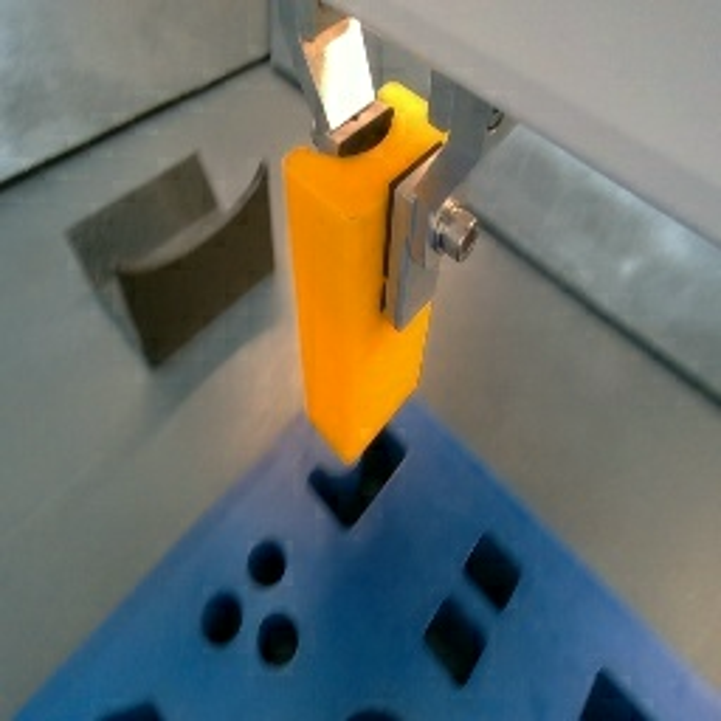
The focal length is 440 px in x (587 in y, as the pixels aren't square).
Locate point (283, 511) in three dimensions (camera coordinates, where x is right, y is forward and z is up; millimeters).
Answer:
(-35, 222, -56)

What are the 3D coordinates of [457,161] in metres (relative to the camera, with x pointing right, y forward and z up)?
(0.026, 0.106, 0.037)

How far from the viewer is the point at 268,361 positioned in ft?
1.077

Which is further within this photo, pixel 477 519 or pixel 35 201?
pixel 35 201

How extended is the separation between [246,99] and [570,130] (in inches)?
19.95

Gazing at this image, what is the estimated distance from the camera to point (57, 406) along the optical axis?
0.301 metres

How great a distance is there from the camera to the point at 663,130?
0.189 feet

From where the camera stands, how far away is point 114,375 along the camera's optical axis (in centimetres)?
31.5

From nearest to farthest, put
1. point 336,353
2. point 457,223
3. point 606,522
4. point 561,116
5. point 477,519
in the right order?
1. point 561,116
2. point 457,223
3. point 336,353
4. point 477,519
5. point 606,522

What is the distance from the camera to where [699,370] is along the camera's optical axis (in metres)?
0.335

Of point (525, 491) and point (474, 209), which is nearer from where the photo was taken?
point (525, 491)

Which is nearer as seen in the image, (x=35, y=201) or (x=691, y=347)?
(x=691, y=347)

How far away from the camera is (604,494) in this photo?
0.958 feet

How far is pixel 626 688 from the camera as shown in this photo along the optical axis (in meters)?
0.191

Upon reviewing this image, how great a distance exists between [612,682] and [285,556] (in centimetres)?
15.3

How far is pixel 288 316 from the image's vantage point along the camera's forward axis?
13.82 inches

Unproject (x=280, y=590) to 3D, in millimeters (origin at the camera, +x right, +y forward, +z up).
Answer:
(-33, 203, -79)

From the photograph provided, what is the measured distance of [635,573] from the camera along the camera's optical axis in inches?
10.55

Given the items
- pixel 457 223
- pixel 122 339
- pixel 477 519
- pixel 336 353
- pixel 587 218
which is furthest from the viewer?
pixel 587 218

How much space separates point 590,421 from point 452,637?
170 mm

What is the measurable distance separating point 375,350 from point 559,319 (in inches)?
10.56

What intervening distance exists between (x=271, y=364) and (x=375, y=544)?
148 millimetres

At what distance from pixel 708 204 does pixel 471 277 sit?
0.333 m
